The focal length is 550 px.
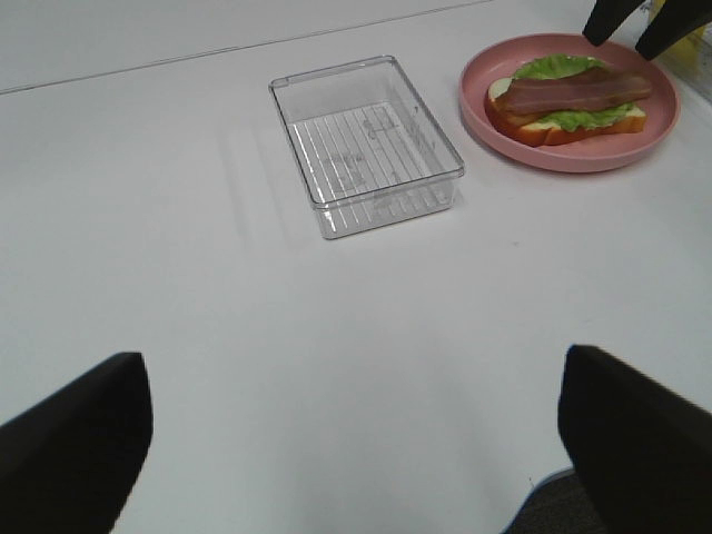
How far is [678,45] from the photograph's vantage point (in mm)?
595

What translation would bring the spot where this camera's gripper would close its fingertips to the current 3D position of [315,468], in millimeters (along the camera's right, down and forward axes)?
(-24, 111, 228)

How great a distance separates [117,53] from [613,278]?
24.28 inches

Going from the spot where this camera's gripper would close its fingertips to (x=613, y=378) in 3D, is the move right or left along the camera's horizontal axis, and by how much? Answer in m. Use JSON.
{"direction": "right", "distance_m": 0.047}

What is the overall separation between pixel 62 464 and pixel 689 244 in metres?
0.49

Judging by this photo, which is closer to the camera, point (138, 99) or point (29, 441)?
point (29, 441)

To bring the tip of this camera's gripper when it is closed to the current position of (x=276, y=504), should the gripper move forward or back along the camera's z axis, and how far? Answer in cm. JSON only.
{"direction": "forward", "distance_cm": 21.5}

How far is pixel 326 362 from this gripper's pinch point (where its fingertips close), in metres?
0.28

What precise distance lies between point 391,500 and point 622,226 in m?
0.30

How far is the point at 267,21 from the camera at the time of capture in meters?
0.72

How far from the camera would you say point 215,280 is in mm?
451

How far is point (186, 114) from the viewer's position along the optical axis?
0.60 m

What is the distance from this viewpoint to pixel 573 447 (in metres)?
0.12

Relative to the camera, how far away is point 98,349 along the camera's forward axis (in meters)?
0.41

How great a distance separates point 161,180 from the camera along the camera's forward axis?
0.53m

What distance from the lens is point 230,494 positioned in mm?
341

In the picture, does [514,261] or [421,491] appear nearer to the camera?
[421,491]

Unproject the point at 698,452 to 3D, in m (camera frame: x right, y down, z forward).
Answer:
(0.049, 0.030, 0.078)

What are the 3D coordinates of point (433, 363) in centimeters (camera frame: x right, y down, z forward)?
(5.7, 8.6, 39.3)

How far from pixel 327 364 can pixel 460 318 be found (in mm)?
106

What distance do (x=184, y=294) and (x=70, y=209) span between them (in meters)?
0.16

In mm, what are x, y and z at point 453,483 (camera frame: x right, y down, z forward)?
(61, 148, 339)

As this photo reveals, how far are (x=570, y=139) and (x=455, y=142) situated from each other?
108 mm

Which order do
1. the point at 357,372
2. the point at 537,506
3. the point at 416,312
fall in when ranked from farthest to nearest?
the point at 416,312
the point at 357,372
the point at 537,506

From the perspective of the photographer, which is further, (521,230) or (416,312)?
(521,230)

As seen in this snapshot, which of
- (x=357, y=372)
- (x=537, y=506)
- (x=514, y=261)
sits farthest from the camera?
(x=514, y=261)

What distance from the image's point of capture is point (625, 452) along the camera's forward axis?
97 millimetres
